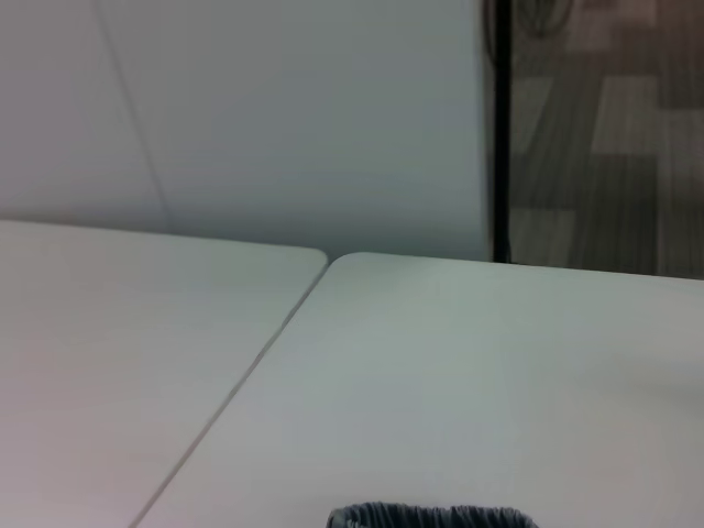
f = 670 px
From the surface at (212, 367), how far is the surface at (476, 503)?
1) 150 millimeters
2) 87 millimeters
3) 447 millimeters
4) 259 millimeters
4
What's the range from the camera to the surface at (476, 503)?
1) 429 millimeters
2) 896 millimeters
1
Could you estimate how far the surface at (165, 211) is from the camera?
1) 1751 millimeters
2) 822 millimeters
2
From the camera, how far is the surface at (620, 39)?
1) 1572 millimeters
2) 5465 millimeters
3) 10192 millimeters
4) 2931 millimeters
4
